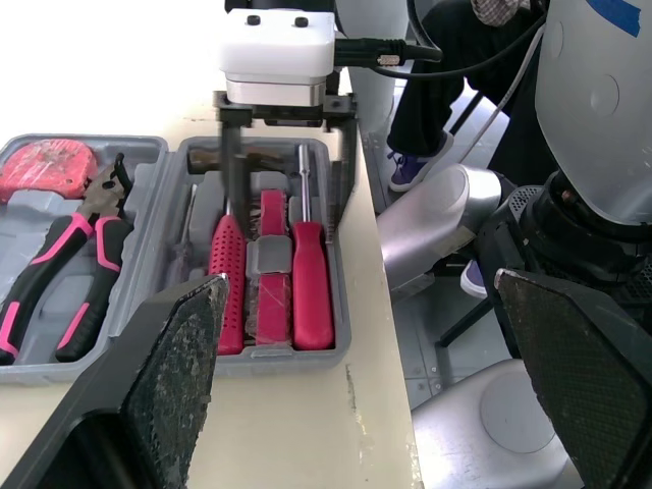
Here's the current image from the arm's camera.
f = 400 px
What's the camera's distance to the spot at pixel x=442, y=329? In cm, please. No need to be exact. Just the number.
100
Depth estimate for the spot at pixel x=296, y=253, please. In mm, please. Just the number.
248
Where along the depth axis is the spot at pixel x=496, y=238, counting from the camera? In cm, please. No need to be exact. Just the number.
33
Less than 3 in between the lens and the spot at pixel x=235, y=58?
No
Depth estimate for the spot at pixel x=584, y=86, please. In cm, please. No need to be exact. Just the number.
22
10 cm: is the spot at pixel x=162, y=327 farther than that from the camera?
No
